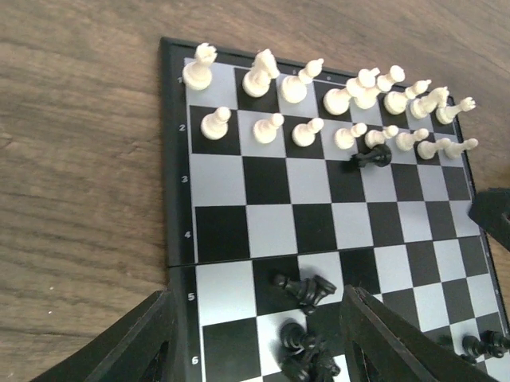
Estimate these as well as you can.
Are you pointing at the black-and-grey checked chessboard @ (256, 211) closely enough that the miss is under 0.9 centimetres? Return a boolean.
false
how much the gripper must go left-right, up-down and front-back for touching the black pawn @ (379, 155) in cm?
8.8 centimetres right, then 0.1 centimetres up, then 14.7 centimetres forward
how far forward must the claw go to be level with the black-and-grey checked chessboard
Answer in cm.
9.8 centimetres
